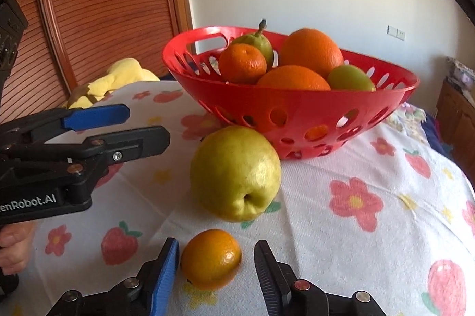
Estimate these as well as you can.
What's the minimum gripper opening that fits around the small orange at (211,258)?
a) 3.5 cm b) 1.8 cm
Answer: a
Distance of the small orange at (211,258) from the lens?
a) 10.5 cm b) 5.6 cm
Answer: a
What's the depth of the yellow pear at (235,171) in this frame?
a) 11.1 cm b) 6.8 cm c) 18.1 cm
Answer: a
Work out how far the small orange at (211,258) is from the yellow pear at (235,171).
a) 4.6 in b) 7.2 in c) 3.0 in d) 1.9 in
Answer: d
